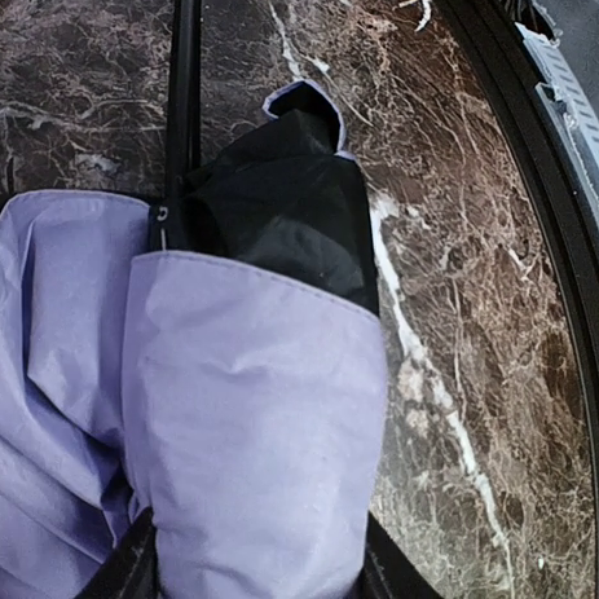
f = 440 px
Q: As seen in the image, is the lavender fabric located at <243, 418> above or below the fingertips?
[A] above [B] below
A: [A]
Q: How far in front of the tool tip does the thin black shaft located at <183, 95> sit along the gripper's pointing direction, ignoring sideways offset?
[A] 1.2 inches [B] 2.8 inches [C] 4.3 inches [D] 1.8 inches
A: [C]
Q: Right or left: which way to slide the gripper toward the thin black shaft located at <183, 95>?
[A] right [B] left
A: [B]
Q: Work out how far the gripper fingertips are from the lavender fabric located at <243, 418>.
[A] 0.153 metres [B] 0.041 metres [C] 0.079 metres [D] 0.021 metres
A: [B]
